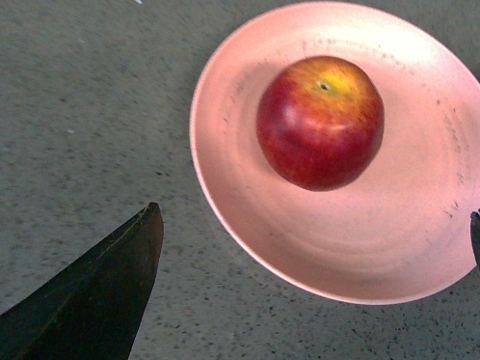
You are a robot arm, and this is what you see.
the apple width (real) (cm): 8
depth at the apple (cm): 21
